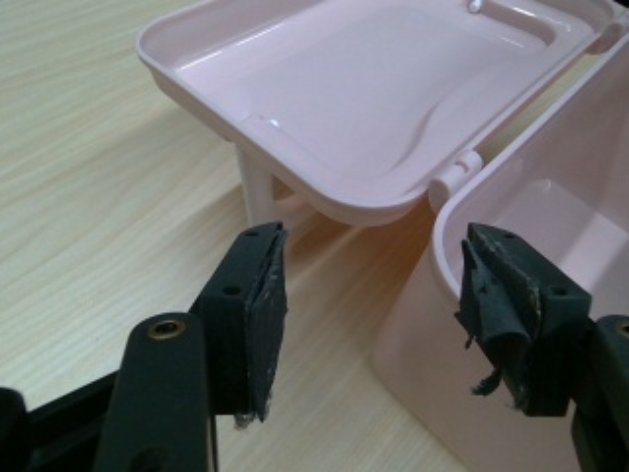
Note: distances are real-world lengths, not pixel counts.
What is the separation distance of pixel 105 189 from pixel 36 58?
14.3 cm

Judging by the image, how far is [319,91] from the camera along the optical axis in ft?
0.690

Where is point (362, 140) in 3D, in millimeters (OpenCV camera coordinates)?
(22, -43, 191)

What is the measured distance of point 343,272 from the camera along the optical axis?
26.1cm

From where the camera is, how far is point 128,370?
62 millimetres

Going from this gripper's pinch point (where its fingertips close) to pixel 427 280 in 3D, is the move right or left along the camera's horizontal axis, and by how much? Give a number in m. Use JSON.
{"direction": "right", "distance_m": 0.021}

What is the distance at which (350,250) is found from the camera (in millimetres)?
270

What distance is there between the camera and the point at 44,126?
301mm

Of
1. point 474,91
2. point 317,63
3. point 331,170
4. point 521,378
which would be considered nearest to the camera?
point 521,378

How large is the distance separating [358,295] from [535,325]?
0.184 metres

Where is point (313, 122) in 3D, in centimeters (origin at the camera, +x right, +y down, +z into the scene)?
(0.0, -5.2, 19.7)

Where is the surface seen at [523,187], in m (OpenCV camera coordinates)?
(0.153, -0.035, 0.302)

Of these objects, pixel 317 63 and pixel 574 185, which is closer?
pixel 317 63

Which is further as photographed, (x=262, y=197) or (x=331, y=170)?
(x=262, y=197)

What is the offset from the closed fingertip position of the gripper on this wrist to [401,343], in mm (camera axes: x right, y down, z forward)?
(22, 39, 71)

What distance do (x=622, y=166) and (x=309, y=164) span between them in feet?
0.728

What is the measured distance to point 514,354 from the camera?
0.075 m

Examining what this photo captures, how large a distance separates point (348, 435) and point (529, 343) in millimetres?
165

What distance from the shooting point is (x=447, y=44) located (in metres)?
0.238

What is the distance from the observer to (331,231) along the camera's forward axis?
10.86 inches

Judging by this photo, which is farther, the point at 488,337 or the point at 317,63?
the point at 317,63

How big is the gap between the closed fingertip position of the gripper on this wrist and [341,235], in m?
0.162

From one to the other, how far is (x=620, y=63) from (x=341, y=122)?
155 millimetres

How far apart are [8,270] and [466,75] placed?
27.2 centimetres

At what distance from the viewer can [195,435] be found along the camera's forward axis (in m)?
0.051

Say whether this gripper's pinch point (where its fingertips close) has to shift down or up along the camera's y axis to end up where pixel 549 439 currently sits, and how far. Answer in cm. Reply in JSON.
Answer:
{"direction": "down", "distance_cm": 6.2}

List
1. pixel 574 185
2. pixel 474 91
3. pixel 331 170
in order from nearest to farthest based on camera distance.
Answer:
pixel 331 170 → pixel 474 91 → pixel 574 185
